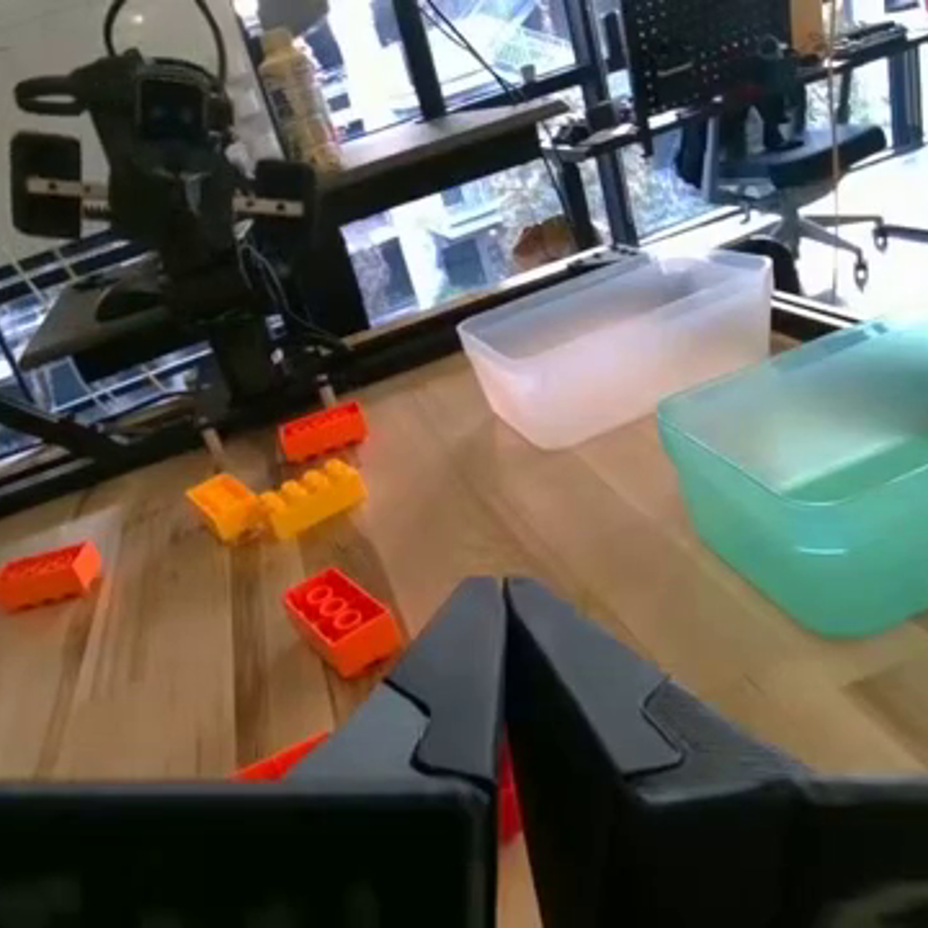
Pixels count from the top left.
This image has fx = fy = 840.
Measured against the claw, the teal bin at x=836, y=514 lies right.
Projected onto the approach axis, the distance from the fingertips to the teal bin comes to 16.4 cm.
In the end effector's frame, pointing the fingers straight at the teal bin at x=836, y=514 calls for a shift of 12.8 cm to the right and 5.9 cm down.
